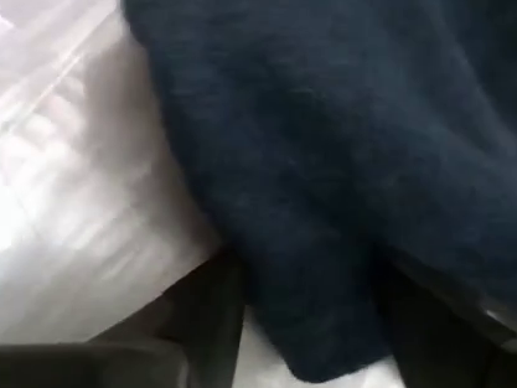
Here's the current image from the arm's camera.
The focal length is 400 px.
Tell me whether the dark blue-black garment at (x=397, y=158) is left or right of the end effector. Tell me briefly.
=> From what I can see, right.
For the hand to aim right at the dark blue-black garment, up or down according to its camera? Tell me briefly.
=> Move up in the image.
